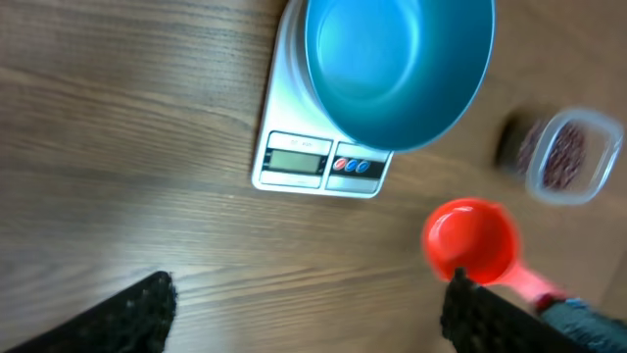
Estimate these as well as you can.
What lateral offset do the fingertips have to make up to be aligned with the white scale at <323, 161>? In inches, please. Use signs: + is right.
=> +0.4
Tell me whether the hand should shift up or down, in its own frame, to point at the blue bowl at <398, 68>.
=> up
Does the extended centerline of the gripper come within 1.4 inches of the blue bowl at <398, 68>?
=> no
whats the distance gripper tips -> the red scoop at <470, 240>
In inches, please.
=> 7.3
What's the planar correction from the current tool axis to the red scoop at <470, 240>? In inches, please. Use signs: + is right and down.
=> [+4.6, +3.0]
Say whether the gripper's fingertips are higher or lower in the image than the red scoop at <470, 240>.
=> lower
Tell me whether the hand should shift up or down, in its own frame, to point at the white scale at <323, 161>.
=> down
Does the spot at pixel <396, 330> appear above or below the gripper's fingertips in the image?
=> below
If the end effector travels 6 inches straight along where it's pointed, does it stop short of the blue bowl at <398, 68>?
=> yes
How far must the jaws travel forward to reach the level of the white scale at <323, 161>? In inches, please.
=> 9.2
